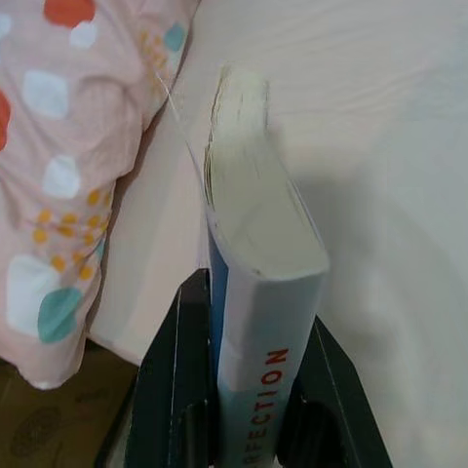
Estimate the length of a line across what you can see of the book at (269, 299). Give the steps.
Physical span ≈ 8.1 cm
Endpoints: (259, 76), (276, 443)
Span in pixels = √((276 - 259)² + (443 - 76)²) = 367 px
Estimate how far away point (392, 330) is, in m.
0.239
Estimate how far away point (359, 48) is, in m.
0.295
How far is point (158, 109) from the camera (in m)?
0.393
